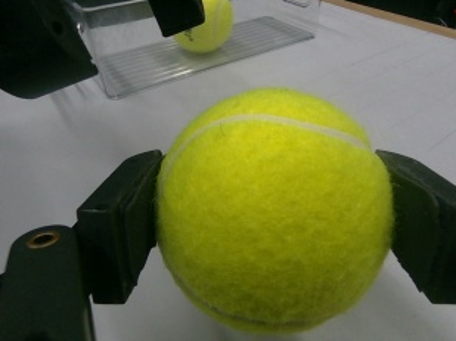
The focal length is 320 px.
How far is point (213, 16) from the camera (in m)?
0.285
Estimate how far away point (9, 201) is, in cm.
18.2
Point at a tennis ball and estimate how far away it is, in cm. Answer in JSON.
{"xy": [275, 216], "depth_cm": 5.3}
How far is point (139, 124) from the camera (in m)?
0.240
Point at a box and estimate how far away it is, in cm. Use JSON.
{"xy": [140, 59], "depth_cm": 26.6}
